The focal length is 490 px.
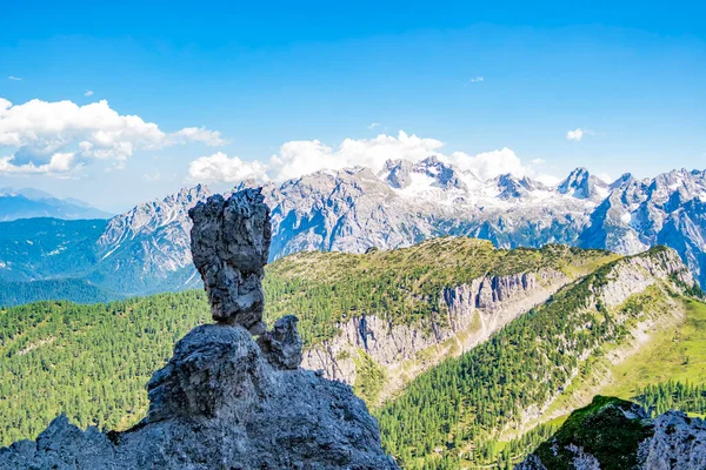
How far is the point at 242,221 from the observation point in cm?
4356

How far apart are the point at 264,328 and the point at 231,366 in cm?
1037

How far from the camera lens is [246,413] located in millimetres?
38000

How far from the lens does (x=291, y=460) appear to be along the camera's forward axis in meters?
36.4

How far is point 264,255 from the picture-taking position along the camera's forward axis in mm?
46344

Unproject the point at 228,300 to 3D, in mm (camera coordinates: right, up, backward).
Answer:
(-11004, -5789, -43812)

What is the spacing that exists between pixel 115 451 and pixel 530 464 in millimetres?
42941

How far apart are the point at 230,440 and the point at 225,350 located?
6392mm

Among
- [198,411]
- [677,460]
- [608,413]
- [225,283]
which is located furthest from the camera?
[608,413]

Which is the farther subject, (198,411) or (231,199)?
(231,199)

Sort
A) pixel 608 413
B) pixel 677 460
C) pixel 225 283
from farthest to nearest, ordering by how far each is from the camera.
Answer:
pixel 608 413 → pixel 225 283 → pixel 677 460

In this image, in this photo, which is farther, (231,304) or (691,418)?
(231,304)

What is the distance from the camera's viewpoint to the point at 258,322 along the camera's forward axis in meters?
47.3

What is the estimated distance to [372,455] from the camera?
38.9 meters

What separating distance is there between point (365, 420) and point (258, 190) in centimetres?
2284

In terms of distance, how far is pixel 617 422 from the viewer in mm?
50719

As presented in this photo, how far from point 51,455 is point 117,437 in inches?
188

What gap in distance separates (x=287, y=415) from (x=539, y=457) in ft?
103

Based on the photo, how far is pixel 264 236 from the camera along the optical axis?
4597cm

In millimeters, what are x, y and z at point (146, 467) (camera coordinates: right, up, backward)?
(-13474, -15163, -32250)

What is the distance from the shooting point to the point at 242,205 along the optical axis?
43.9 m

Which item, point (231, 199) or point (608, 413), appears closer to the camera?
point (231, 199)

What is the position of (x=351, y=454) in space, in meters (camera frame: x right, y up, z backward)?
(-0.13, -16.75, -37.72)
